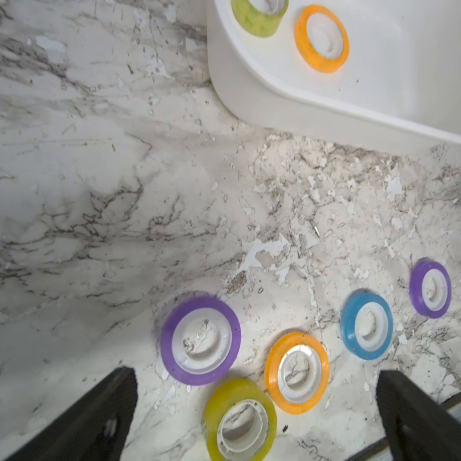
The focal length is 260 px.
Is the purple tape roll at (199, 368) small enough across to fit a 0.09 m opening?
=> yes
